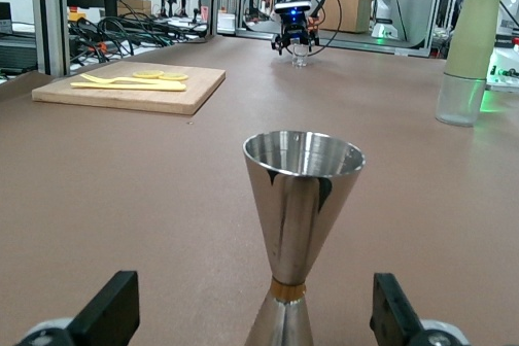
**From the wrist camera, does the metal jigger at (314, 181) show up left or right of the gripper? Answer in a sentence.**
To grasp the metal jigger at (314, 181), the jaws have to slide right.

